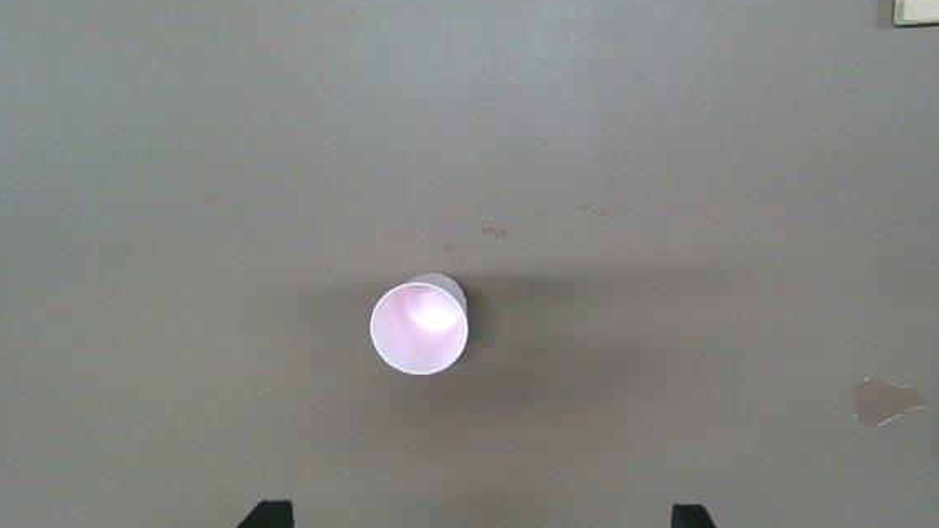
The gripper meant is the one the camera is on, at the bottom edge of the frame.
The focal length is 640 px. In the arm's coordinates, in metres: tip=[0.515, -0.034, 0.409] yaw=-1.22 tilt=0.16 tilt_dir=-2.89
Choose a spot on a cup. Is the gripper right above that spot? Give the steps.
Cup: at (419, 327)
Going straight down, the gripper lands at: (522, 229)
Error right in the picture ≈ -0.093 m
Error up in the picture ≈ -0.083 m
Picture right, in the arm's axes = (cos(yaw), sin(yaw)) = (cos(-1.22), sin(-1.22)) = (0.344, -0.939)
Picture up, in the arm's axes = (-sin(yaw), cos(yaw)) = (0.939, 0.344)
Move = error right × picture right + error up × picture up = -0.093 × (0.344, -0.939) + (-0.083) × (0.939, 0.344) = (-0.110, 0.059) m
New position = tip + move = (0.515, -0.034) + (-0.110, 0.059) = (0.405, 0.025) m
Distance to move = √((-0.110)² + 0.059²) = 0.125 m
Lined up (within 0.02 m)? 0.125 ≥ 0.02, so no
